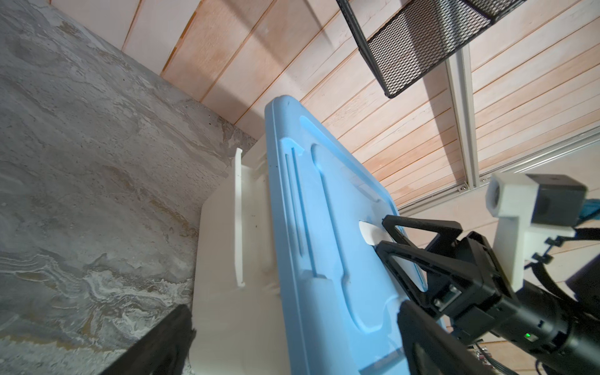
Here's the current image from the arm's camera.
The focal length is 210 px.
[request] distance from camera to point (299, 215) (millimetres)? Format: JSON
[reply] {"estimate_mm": 140}
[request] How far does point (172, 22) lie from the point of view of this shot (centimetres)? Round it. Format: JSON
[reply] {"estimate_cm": 28}
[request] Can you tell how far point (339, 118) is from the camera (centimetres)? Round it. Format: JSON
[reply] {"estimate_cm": 47}
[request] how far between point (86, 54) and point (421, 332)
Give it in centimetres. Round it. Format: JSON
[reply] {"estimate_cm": 41}
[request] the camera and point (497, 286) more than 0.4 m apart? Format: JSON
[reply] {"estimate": false}
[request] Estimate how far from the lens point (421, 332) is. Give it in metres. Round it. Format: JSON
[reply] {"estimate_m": 0.08}
